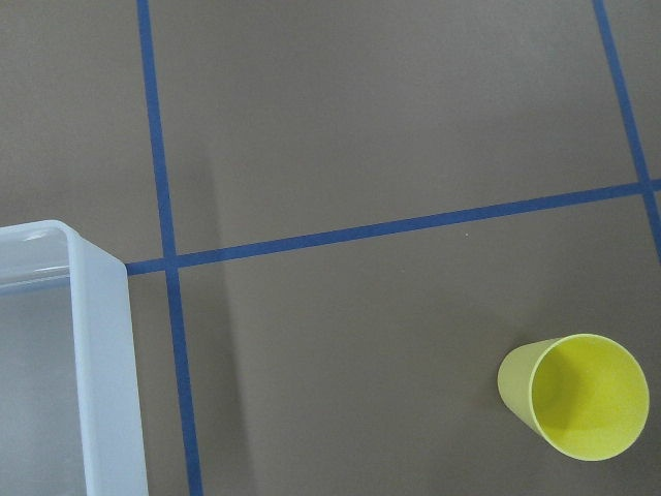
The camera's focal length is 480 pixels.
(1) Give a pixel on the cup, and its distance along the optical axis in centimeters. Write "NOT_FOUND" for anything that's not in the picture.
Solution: (x=578, y=399), 37.1 cm
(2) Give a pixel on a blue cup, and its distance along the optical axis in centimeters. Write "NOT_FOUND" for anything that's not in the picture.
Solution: NOT_FOUND
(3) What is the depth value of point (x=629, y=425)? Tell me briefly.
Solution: That's 32.7 cm.
